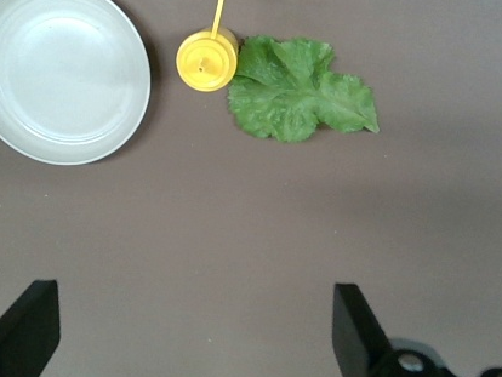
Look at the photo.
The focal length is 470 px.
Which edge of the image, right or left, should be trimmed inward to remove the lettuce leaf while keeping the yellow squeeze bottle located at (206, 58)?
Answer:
right
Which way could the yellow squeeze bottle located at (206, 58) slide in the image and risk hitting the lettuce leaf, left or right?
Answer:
right
